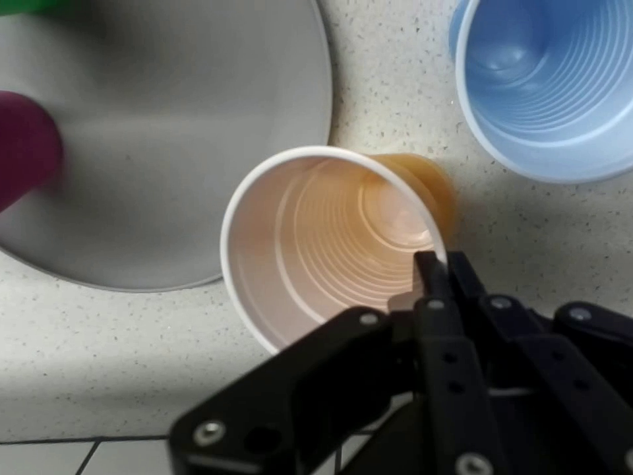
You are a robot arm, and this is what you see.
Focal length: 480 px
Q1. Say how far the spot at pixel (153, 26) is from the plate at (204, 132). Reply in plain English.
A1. Around 2.4 inches, point to point.

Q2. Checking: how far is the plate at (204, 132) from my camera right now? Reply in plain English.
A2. Maybe 11.7 inches.

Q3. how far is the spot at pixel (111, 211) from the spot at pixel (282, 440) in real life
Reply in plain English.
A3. Looks like 10.7 inches.

